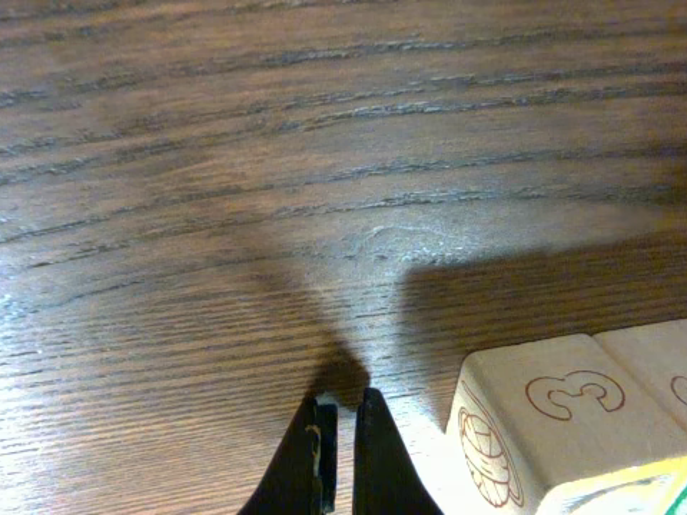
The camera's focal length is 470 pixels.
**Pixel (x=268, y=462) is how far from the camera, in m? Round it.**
0.10 m

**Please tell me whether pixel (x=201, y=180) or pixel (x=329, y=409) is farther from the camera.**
pixel (x=329, y=409)

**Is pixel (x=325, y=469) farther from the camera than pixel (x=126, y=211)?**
yep

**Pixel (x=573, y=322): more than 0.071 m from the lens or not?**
yep

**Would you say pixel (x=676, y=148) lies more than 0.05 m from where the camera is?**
yep

